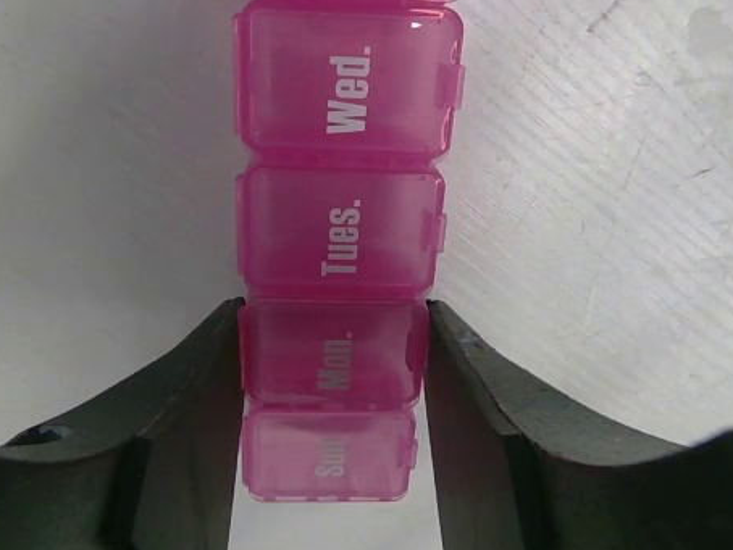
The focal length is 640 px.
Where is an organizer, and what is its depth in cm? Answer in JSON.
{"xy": [352, 87], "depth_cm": 10.9}
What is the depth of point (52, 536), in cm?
5.4
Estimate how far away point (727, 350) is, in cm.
16.1
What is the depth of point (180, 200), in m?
0.143
